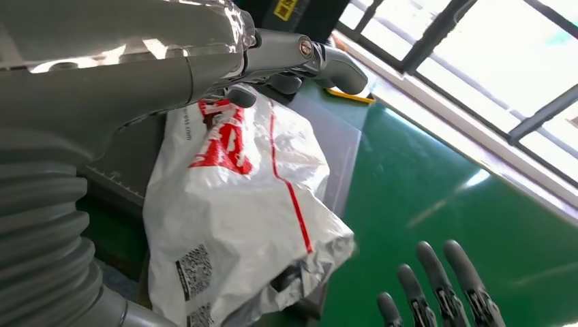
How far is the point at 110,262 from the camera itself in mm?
246

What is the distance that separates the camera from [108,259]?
245 millimetres

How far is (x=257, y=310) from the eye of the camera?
197 mm

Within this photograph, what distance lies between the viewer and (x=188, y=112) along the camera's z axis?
303 millimetres

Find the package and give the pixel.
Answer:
[239, 197]

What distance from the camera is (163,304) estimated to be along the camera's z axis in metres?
0.204
